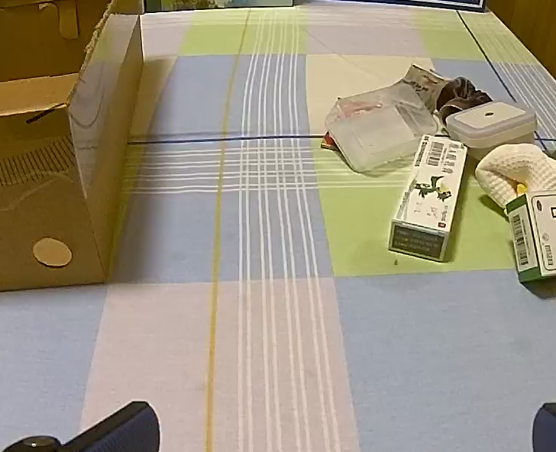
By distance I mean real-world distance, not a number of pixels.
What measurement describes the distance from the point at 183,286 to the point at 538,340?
0.229 metres

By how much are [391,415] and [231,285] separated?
13.3 cm

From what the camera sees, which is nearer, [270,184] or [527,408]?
[527,408]

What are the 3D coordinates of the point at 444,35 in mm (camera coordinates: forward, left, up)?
(698, -211, 254)

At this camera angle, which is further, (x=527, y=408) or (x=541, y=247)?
(x=541, y=247)

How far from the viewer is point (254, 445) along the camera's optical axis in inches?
10.92

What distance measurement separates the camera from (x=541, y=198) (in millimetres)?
347

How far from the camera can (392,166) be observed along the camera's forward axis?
0.474m

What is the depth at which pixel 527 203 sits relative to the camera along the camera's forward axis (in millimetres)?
347

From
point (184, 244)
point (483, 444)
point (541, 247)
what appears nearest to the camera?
point (483, 444)

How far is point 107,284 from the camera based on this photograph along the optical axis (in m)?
0.366

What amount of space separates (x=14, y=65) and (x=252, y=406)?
1.616 feet

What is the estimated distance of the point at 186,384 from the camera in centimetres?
30.7

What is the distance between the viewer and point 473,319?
13.44 inches

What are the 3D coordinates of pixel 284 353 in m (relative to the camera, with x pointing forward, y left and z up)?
(0.323, -0.003, -0.073)

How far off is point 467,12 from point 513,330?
23.85 inches

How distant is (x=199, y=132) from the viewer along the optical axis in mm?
508
